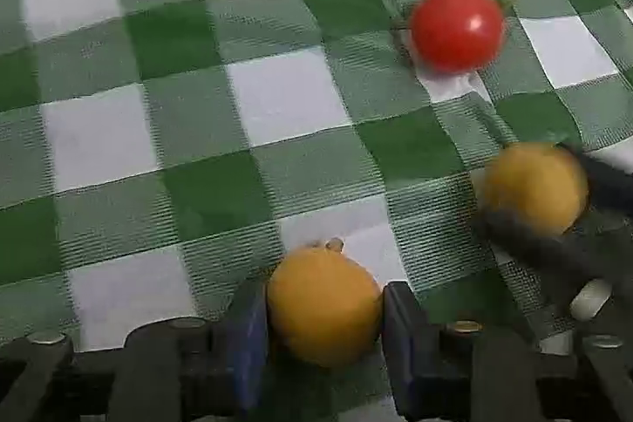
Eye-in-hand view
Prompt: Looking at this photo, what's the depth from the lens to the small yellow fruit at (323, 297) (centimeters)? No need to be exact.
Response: 14

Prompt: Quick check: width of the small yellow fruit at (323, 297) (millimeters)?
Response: 28

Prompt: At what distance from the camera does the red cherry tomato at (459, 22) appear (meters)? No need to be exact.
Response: 0.20

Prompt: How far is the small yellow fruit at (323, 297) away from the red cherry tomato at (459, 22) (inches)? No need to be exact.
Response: 4

